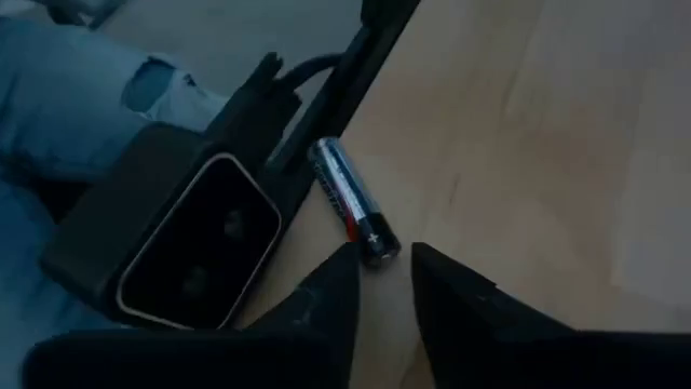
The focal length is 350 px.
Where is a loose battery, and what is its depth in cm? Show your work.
Location: (353, 202)
Edges: (337, 210), (367, 193)
Apparent span = √((367 - 337)² + (210 - 193)²) = 34 px
Actual span ≈ 1.2 cm
Distance = focal length · actual span / apparent span = 350 · 1.2 / 34 = 12.4 cm
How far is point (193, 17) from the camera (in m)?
1.416
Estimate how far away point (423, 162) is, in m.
0.133
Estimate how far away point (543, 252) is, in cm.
11.1
